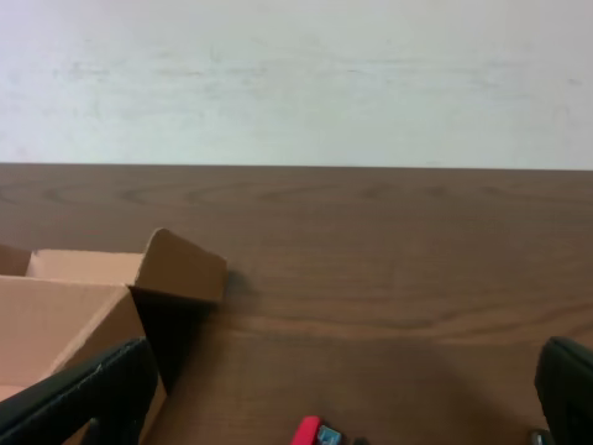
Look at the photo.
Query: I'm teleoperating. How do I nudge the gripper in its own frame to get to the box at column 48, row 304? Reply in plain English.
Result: Go 182 mm to the left, 77 mm down and 127 mm forward.
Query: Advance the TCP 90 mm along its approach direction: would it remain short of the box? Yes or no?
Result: Yes.
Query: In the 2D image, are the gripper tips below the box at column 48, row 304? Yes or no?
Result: Yes.
